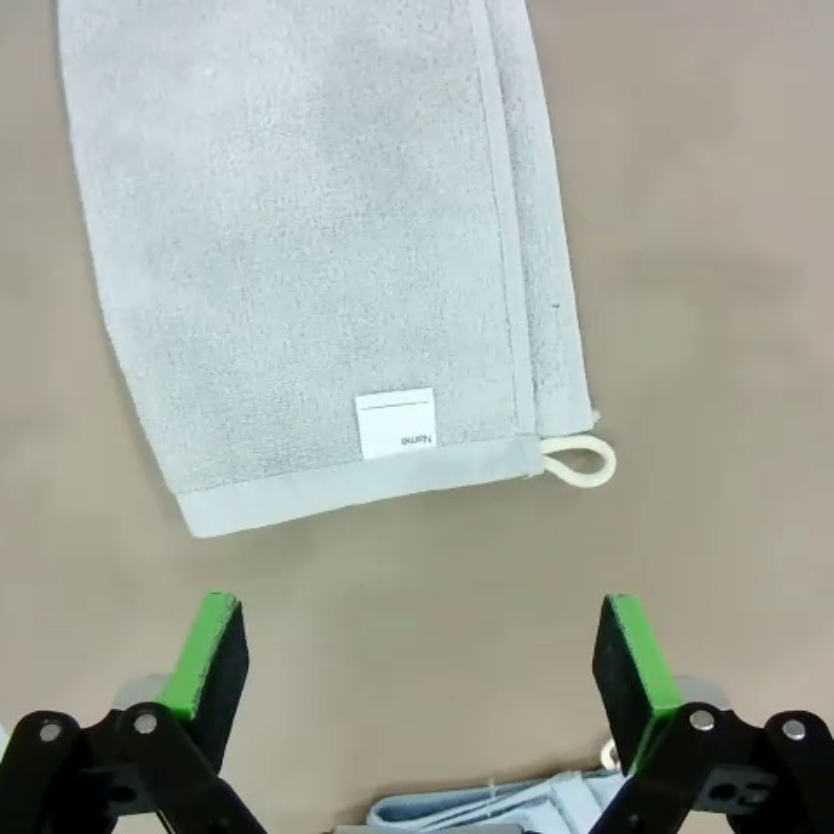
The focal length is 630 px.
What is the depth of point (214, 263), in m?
0.233
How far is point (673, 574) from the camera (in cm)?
29.2
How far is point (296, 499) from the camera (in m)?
0.268
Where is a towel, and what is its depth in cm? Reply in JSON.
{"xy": [318, 181], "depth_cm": 22.5}
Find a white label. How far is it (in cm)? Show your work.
Pixel: (398, 417)
Edge pixels: (358, 428), (432, 418)
Size in the image = sqrt((432 - 358)^2 + (428 - 418)^2) = 75 px
Actual size: about 3.1 cm
Depth = focal length * actual size / size in the image = 630 * 3.1 / 75 = 26.0 cm
